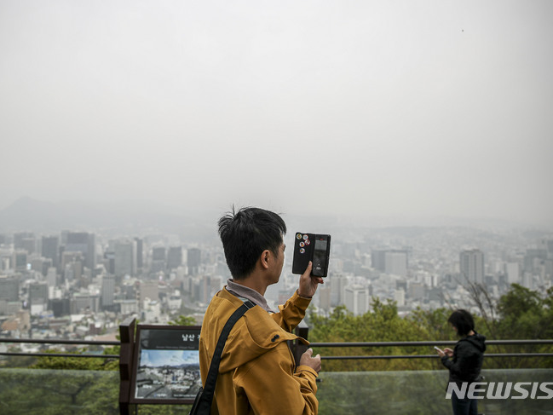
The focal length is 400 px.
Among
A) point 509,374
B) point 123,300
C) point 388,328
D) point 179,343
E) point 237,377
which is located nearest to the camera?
point 237,377

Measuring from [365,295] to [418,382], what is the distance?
24.6 feet

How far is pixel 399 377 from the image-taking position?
11.3 ft

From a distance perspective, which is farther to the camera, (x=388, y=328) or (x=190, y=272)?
(x=190, y=272)

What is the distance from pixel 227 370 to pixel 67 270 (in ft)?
36.2

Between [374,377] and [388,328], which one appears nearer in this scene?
[374,377]

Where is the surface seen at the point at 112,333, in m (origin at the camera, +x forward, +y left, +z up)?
(8.52, 3.48, -2.69)

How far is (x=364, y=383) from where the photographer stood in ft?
11.0

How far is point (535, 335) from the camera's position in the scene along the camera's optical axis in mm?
8253

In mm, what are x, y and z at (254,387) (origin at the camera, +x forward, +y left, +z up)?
(1029, 57, -459)

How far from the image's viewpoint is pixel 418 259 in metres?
12.5

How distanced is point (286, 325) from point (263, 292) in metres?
0.40

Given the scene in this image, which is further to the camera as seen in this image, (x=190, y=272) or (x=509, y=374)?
(x=190, y=272)

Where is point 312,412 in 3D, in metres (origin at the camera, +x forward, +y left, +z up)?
(1.11, -0.10, -0.57)

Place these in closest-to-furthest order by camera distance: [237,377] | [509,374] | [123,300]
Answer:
[237,377] → [509,374] → [123,300]

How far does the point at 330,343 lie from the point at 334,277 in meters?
7.75

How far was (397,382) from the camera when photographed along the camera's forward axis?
11.3 ft

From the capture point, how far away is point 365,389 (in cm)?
336

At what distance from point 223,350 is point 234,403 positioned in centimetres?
14

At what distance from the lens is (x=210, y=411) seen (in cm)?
114

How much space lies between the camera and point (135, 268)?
1100 cm

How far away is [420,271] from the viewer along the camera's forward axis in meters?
11.9

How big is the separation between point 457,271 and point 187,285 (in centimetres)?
762
